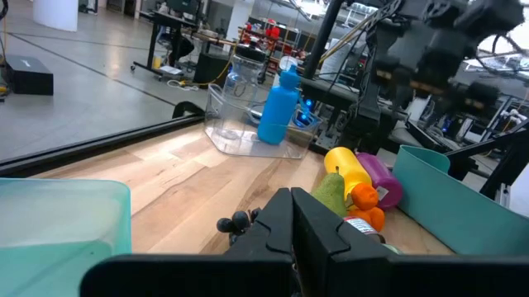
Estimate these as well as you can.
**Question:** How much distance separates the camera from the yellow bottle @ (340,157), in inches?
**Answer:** approx. 21.9 in

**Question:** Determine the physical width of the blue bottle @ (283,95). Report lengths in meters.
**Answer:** approx. 0.073 m

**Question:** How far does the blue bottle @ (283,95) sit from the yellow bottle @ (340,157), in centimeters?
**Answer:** approx. 19.4 cm

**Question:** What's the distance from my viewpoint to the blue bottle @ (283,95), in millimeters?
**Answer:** approx. 618 mm

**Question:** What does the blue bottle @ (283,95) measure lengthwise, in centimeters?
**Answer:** approx. 19.2 cm

